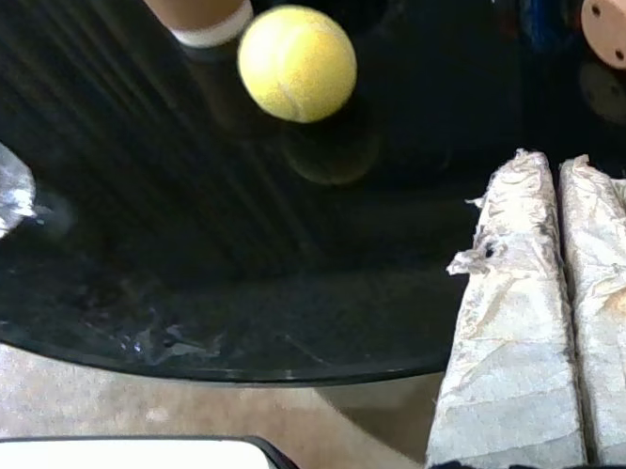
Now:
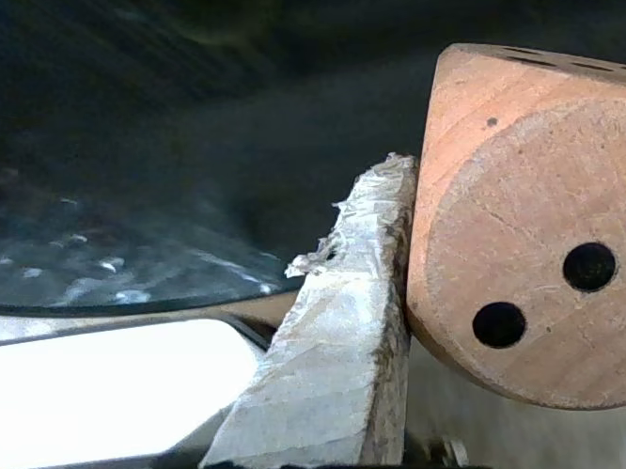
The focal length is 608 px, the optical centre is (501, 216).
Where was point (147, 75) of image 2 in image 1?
[264, 191]
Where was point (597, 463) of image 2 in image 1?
out of view
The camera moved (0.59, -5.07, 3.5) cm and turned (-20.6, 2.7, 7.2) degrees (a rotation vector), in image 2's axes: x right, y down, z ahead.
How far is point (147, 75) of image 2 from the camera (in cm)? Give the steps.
Match in image 1: (264, 191)
Lens distortion: small
Without the rotation = (264, 191) rotated by (20.6, -2.7, -7.2) degrees = (195, -7)
Disparity in y = -7 - 75 = -82 px
Pixels from centre = -7 - 216 = -223 px
Depth = (focal length * move down - pixels from centre * move ahead) / disparity = (608 * (-5.07) - (-223) * 3.5) / (-82) = (-3082.56 - (-780.5)) / (-82) = -2302.06 / (-82) = 28.1 cm
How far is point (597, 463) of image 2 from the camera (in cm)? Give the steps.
Match in image 1: out of view, so can't triangulate
Depth by eye ~ 62.3 cm
